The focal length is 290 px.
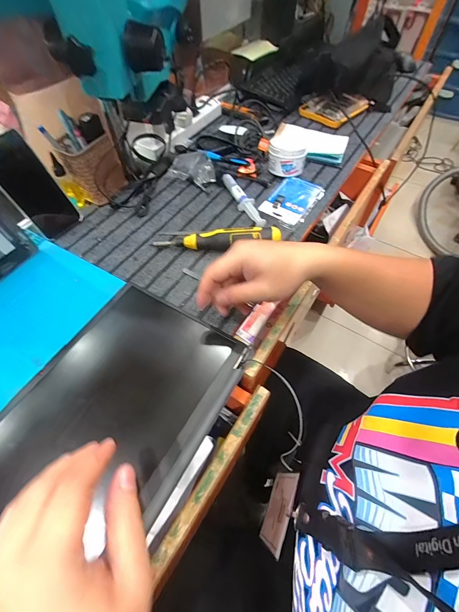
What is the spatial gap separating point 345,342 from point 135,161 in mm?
1042

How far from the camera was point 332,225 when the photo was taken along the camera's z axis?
68.8 cm

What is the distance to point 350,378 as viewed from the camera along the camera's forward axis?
129.2 cm

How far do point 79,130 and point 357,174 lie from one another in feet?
2.006

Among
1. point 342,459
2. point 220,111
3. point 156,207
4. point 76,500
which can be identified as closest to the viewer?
point 76,500

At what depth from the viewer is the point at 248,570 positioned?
477 mm

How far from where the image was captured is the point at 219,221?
0.557 meters

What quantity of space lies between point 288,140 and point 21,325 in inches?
28.50

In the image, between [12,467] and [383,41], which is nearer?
[12,467]

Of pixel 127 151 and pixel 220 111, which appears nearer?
pixel 127 151

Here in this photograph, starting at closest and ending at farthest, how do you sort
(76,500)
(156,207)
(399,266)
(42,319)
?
(76,500) → (399,266) → (42,319) → (156,207)

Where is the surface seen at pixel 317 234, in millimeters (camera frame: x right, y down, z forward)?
(219, -179, 716)

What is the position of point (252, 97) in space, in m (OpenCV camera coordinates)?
(0.063, -0.571, 0.785)

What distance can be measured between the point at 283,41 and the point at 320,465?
112.6cm

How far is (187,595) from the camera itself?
0.421m

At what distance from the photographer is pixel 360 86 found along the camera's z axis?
30.95 inches

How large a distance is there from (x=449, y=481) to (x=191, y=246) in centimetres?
43.8

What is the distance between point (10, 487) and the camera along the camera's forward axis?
1.061ft

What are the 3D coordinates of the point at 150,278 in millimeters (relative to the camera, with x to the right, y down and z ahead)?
(-133, -47, 481)

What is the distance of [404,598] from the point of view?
0.201m

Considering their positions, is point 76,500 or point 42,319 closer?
point 76,500

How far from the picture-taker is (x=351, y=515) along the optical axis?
0.954 feet

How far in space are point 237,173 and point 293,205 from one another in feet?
0.481
